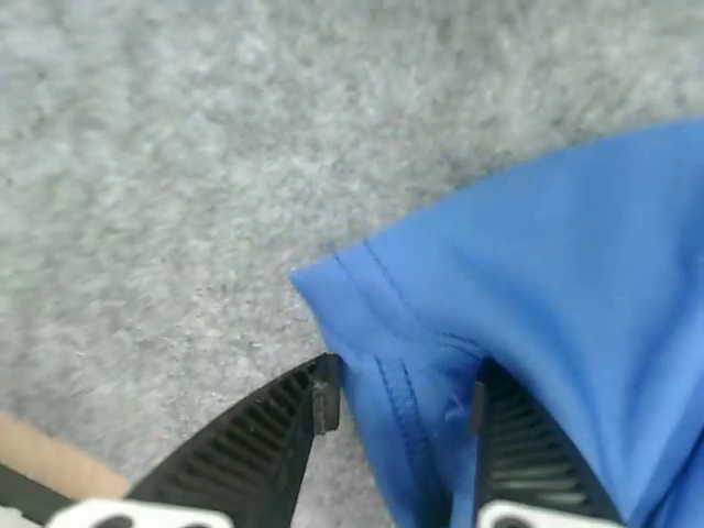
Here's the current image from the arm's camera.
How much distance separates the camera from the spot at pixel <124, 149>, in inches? Around 3.9 in
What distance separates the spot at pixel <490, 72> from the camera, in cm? Around 9.5 cm
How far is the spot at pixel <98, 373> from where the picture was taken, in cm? Around 12.5 cm
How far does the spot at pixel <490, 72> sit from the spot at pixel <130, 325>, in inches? Around 3.8 in
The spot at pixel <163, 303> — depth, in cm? Around 11.6 cm
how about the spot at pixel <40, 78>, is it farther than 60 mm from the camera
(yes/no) Yes
